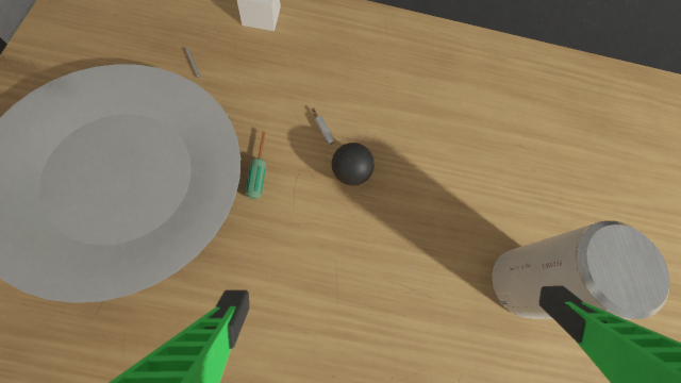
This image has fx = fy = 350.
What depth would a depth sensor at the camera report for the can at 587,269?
23.2 cm

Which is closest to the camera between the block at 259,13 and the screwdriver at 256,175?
The screwdriver

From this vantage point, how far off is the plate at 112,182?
33.7 cm

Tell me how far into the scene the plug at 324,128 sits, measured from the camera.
37.4 cm

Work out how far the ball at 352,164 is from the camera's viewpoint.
32.9 cm

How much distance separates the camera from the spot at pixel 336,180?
36.6 cm

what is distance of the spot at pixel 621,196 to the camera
39.5 cm

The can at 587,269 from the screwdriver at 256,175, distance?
27.7 cm

